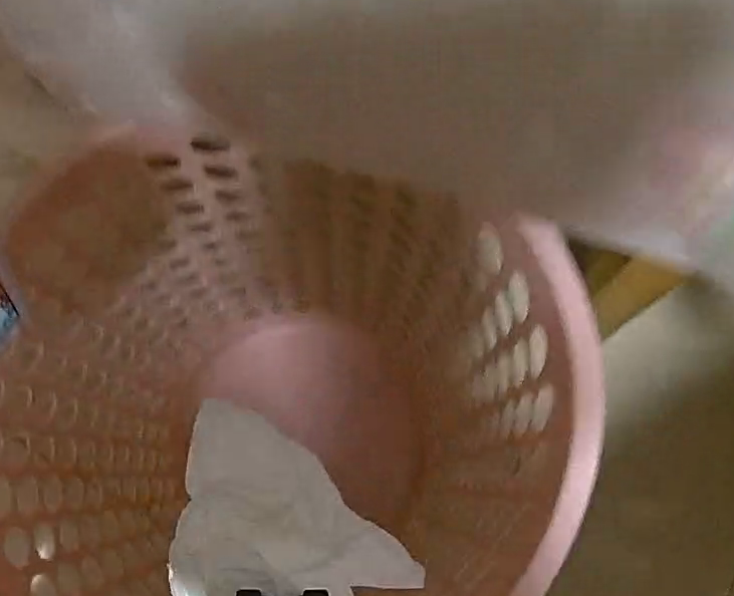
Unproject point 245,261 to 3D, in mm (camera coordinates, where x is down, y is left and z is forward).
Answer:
(-21, 67, 339)

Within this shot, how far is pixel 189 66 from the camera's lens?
13.3cm

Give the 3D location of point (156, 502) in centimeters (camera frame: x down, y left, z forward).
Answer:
(11.8, 12.4, 33.2)

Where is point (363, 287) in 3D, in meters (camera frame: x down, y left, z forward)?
(-0.006, 0.002, 0.356)

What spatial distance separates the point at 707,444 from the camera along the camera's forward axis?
15.18 inches

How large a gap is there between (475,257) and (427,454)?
0.17 m

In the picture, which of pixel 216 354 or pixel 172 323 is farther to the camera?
pixel 216 354

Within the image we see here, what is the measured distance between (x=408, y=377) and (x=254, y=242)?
0.438ft

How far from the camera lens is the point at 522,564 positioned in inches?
6.90

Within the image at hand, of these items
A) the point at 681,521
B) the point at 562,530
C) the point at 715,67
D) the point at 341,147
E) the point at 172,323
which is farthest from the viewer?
the point at 681,521

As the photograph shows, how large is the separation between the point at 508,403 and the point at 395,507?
0.16m

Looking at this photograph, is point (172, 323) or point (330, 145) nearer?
point (330, 145)

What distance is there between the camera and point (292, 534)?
0.14m

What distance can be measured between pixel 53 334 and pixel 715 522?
0.43m

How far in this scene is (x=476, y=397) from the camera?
0.966ft

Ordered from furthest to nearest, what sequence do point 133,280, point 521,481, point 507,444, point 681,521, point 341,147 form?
1. point 681,521
2. point 133,280
3. point 507,444
4. point 521,481
5. point 341,147

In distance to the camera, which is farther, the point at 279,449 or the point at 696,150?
the point at 279,449

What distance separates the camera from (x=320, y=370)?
15.52 inches

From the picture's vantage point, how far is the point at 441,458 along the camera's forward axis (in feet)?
1.17

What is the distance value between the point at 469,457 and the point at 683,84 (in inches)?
9.75

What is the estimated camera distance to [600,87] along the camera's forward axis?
8.3 centimetres

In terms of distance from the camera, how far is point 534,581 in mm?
169

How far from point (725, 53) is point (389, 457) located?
345 mm
